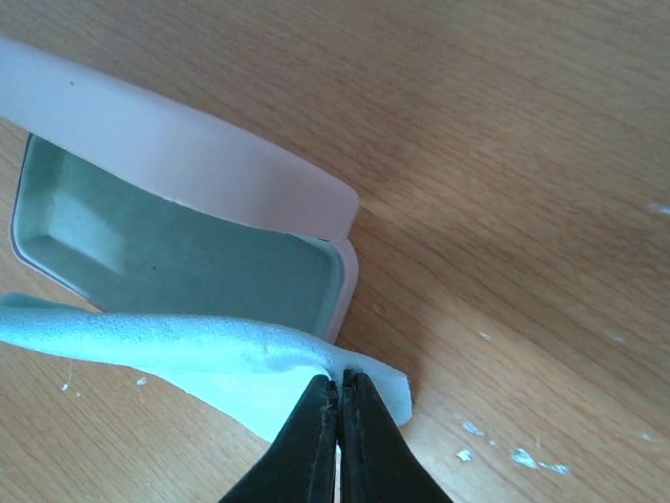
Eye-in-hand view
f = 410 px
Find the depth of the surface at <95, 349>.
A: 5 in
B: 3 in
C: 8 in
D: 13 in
A: 5 in
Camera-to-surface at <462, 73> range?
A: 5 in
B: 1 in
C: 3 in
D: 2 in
A: 5 in
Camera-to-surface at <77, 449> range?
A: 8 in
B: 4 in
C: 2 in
A: 8 in
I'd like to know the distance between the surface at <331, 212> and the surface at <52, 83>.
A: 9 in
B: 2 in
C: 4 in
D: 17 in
B: 2 in
